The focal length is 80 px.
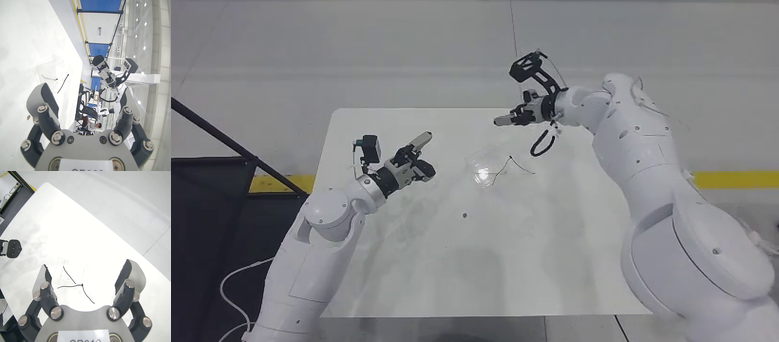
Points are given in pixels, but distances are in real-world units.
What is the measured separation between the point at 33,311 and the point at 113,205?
1078mm

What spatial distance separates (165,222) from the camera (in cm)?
71.7

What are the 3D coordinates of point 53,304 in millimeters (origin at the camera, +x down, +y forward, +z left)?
(40, 66, 27)

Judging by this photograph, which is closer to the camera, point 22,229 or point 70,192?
point 22,229

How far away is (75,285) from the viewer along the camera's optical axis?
0.957 ft

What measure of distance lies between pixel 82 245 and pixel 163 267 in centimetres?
85.5

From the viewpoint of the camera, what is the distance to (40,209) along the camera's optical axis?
37.7cm

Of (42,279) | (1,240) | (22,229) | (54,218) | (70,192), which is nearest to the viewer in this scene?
(42,279)

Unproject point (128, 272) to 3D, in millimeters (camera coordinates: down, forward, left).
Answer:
(17, 82, -46)

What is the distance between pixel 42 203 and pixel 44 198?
0.026 metres

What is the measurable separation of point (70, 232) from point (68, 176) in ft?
4.265

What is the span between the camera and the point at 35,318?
0.071 metres

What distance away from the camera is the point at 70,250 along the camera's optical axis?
316 mm

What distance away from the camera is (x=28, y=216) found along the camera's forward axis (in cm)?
39.2

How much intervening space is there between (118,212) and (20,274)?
99.5cm

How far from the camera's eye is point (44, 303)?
0.068 meters

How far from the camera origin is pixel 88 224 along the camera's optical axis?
307 millimetres

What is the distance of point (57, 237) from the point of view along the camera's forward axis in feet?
1.105

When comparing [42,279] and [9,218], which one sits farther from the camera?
[9,218]

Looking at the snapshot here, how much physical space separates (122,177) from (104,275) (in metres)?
1.255

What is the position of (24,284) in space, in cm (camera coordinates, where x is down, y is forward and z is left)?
(12.8, 35.7, 27.7)

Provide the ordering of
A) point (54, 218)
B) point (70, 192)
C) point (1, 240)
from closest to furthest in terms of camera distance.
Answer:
point (1, 240)
point (54, 218)
point (70, 192)

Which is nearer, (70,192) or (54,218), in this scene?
(54,218)
